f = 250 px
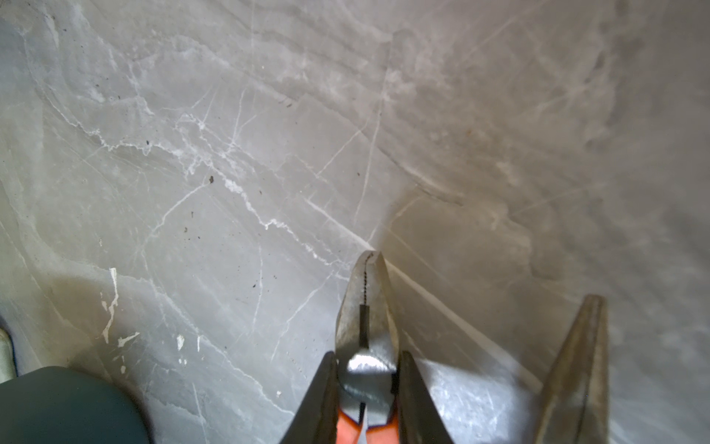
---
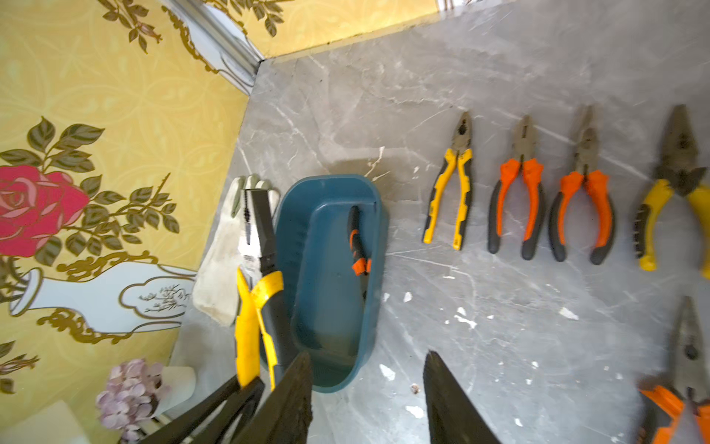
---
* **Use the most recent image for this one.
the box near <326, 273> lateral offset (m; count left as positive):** 0.06
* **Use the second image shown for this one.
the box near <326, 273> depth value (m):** 0.38
